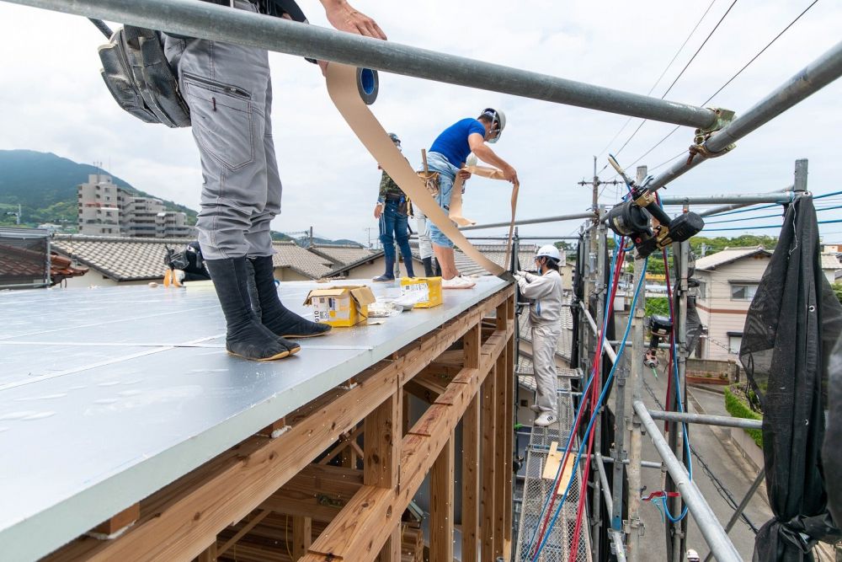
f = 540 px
Does the leather tool pouch located at (x=143, y=77) fall at a range of less than 3 feet from the camera? Yes or no?
Answer: No.
Does pixel (x=642, y=108) fall at a range of less than 10 feet from the camera? Yes or no?
Answer: Yes.
Does pixel (x=192, y=71) fall at a range of less than 10 feet from the camera? Yes or no?
Answer: Yes.
Does pixel (x=800, y=313) fall at a range of less than 8 feet from the camera? Yes or no?
Answer: Yes.
Does pixel (x=330, y=301) fall at a range of less than 4 feet from the camera? Yes or no?
Answer: No.
How far is pixel (x=800, y=313) located from the leather tool pouch located at (x=143, y=77)?
Answer: 6.6 feet.
What's the as-the-crow-flies distance from pixel (x=330, y=301) to pixel (x=192, y=71)?
Answer: 2.6 feet.
